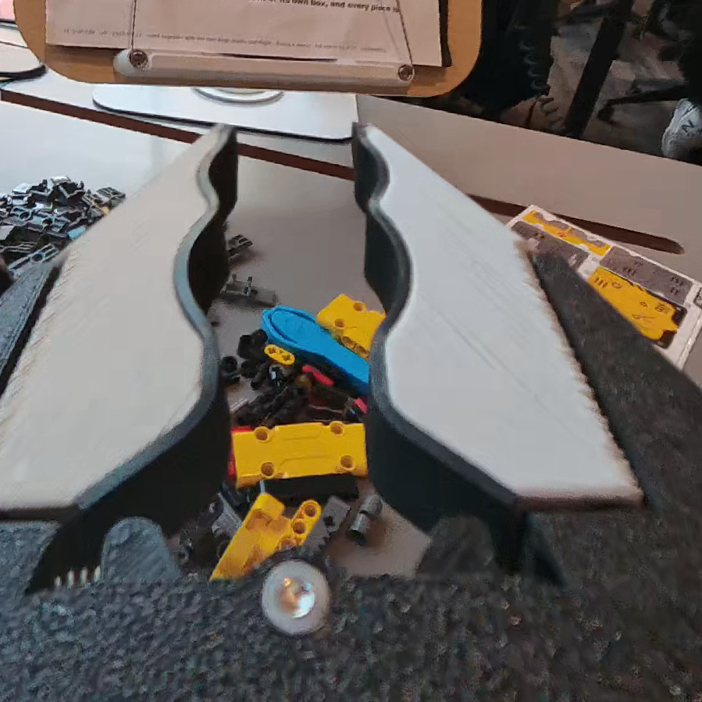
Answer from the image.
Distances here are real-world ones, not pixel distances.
Please estimate how far pixel x=668, y=483 lies from pixel x=679, y=536. The straight-line distance between pixel x=668, y=483 and pixel x=679, y=536 is 0.006 m.
Determine whether pixel x=668, y=483 is positioned at a distance of less than 0.037 m from the camera. (Y/N) N
Roughly how much farther back than pixel x=675, y=149 is pixel x=589, y=25? Pixel x=589, y=25 is more remote from the camera than pixel x=675, y=149 by 1.448 m.
Find which of pixel x=88, y=431 and pixel x=618, y=174 lies farther from the camera. As for pixel x=88, y=431 and pixel x=618, y=174, the farther away is pixel x=618, y=174.
